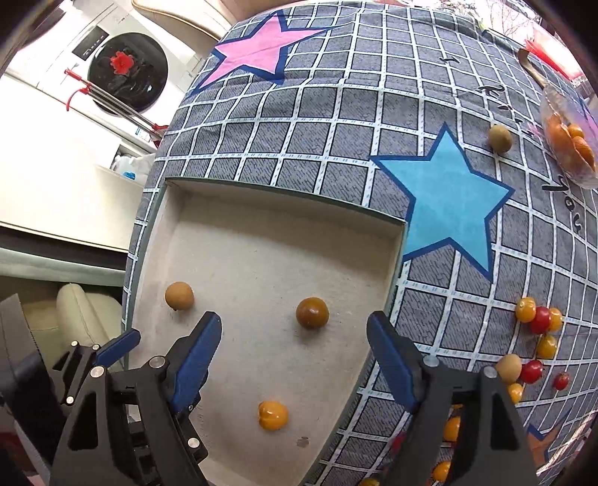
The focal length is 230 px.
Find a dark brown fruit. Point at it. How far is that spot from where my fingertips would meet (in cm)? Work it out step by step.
Where the fingertips would meet: pixel (295, 318), depth ≈ 12.9 cm
Dark brown fruit: pixel (312, 312), depth ≈ 14.2 cm
Forward = object depth - fingertip depth = 14.2 - 12.9 = 1.3 cm
Right of the fingertips ≈ 1.1 cm
Down from the fingertips ≈ 0.0 cm
Straight-line distance = √(forward² + right² + down²) = √(1.3² + 1.1² + 0.0²) = 1.7 cm
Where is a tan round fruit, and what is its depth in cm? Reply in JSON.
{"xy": [179, 295], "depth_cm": 18.0}
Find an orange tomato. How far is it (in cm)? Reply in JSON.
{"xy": [273, 415], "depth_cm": 13.7}
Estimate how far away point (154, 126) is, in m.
0.726
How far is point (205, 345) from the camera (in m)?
0.088
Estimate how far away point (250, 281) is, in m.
0.177
